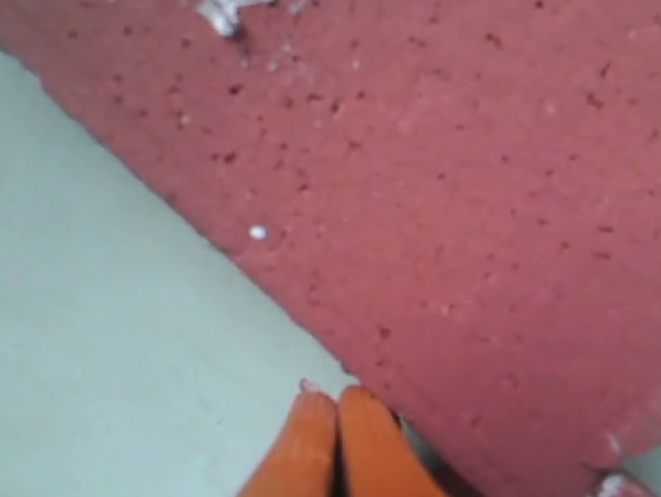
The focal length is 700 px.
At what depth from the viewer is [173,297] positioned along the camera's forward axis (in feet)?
0.523

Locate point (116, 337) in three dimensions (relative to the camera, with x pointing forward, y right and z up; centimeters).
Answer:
(16.0, -4.8, -2.0)

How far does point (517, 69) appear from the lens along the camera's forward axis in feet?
0.341

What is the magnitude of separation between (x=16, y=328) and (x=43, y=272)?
0.014 m

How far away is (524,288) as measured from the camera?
0.111 m

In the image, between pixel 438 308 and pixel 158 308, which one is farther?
pixel 158 308

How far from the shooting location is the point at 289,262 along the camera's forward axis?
0.366 ft

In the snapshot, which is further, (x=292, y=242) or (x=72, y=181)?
(x=72, y=181)

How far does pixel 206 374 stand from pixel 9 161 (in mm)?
63

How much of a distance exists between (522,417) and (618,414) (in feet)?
0.051

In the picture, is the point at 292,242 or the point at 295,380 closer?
the point at 292,242

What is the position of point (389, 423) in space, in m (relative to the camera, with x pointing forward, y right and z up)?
(0.101, 0.009, -0.025)

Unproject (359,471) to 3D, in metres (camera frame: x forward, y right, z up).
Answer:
(0.088, 0.004, -0.028)

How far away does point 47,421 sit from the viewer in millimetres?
162

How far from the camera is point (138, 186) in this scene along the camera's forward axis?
0.511 feet

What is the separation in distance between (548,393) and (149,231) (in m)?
0.091

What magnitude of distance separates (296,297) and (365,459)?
0.101 ft

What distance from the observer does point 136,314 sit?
160mm

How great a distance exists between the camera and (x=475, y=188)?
108 mm

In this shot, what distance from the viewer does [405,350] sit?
11.4 centimetres

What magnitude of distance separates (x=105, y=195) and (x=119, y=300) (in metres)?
0.023
